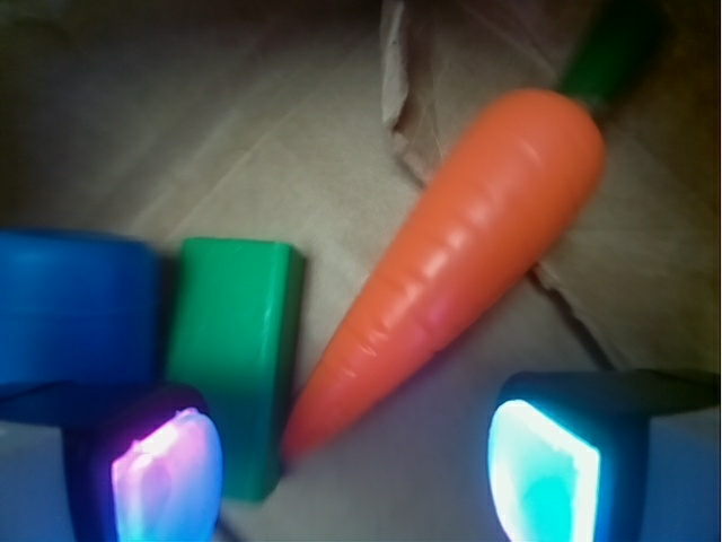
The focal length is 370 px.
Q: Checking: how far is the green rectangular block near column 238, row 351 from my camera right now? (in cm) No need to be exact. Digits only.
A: 9
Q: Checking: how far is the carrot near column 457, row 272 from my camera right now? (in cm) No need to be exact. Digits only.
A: 8
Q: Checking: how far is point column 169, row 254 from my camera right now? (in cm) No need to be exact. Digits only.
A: 11
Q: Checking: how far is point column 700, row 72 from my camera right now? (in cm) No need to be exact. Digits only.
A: 8
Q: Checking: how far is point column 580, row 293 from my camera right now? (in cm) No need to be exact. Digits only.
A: 10
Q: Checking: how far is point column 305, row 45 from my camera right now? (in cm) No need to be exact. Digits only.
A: 11
